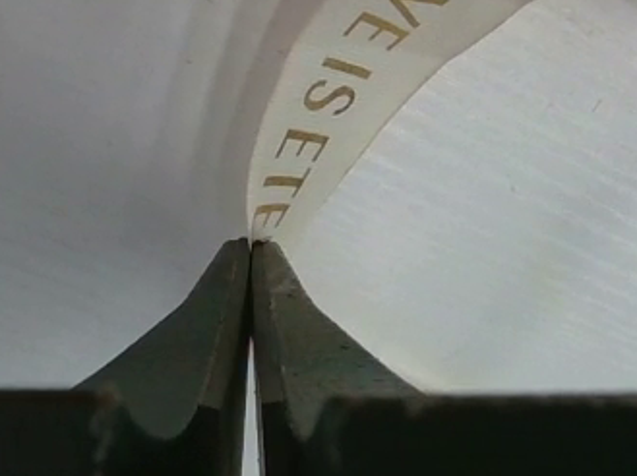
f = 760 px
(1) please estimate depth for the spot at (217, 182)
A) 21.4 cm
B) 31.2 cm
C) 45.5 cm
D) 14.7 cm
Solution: D) 14.7 cm
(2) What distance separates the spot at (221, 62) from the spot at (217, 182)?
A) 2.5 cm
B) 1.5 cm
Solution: A) 2.5 cm
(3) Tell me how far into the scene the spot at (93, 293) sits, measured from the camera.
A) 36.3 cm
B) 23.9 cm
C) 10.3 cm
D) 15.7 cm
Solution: D) 15.7 cm
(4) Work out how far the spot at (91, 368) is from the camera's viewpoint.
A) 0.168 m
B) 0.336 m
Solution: A) 0.168 m
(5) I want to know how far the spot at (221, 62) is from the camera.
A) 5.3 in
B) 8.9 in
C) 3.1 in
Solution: A) 5.3 in
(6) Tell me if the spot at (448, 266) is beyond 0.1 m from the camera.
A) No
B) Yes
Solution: B) Yes
